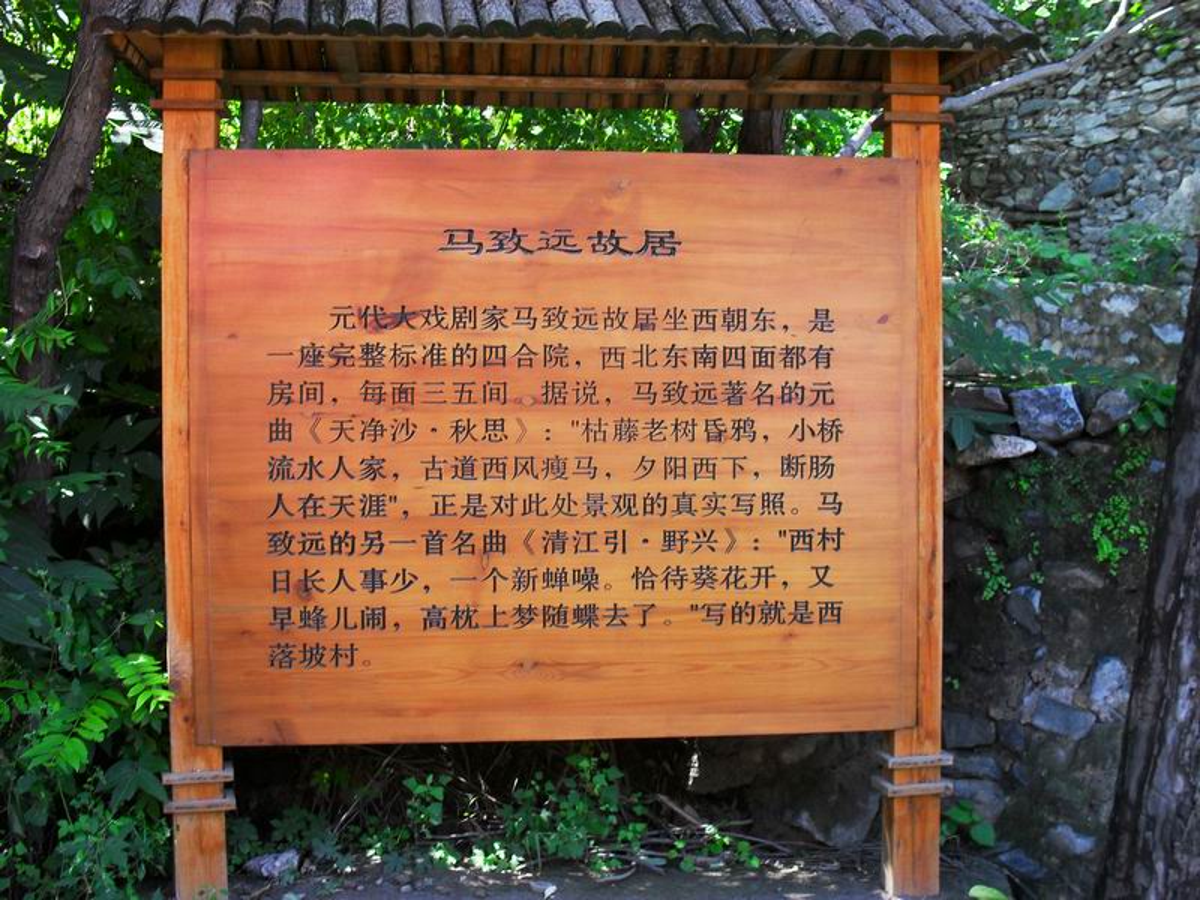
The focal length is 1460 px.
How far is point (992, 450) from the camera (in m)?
4.524
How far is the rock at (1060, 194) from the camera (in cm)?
837.2
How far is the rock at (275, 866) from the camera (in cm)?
440.0
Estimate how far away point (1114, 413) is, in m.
4.542
